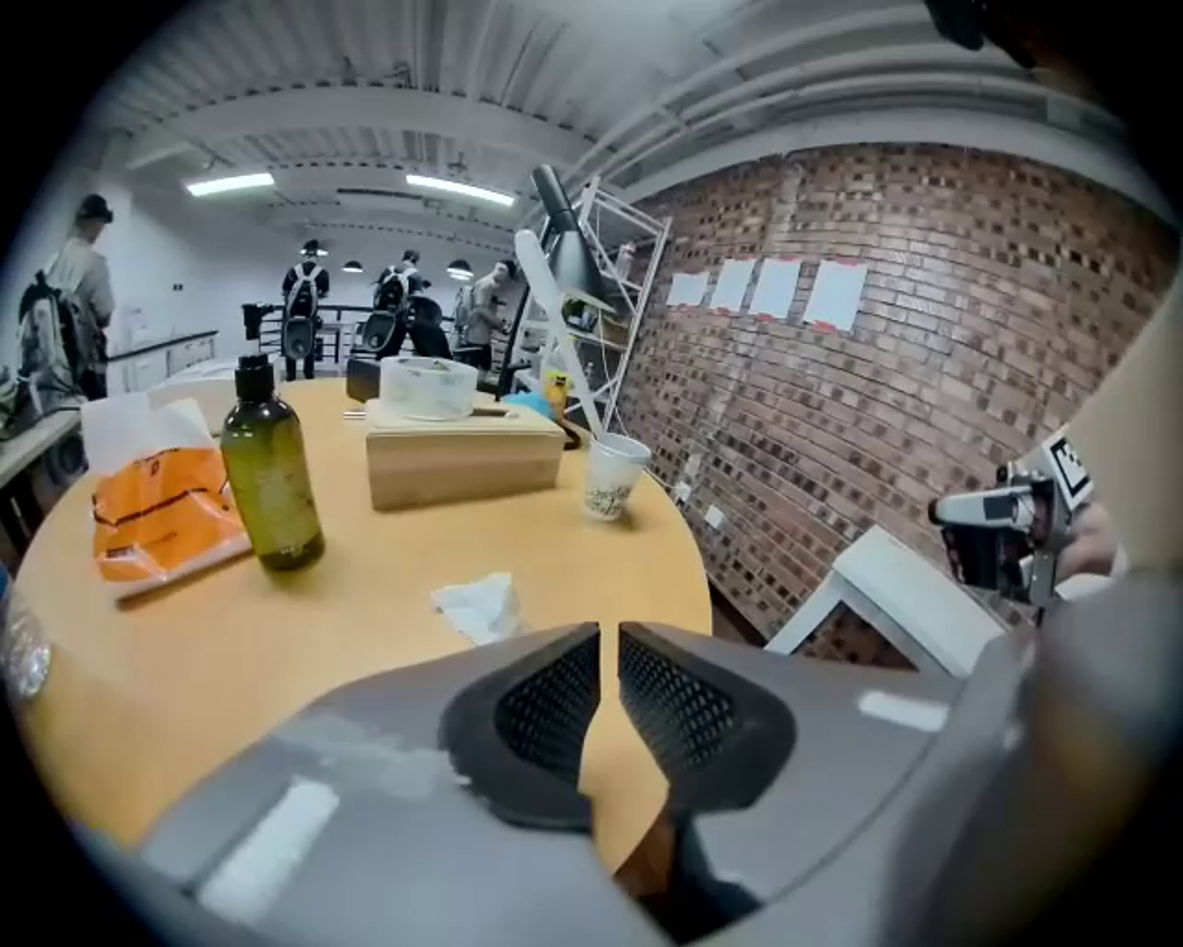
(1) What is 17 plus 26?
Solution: 17 plus 26 is 43.
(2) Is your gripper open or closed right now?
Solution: Your gripper is slightly open, with a narrow gap between its fingers.
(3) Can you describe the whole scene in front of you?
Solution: You are looking over a round wooden table holding a green bottle with a black top, an orange package, a wooden box with a roll of clear tape on it, a paper cup and a crumpled white tissue. A brick wall with sheets of paper taped to it is on the right. In the background, several people wearing backpacks stand in a white room with lamps and ceiling lights.
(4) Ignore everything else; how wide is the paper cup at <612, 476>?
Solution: approx. 2.4 inches
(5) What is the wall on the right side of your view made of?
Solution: Brick.
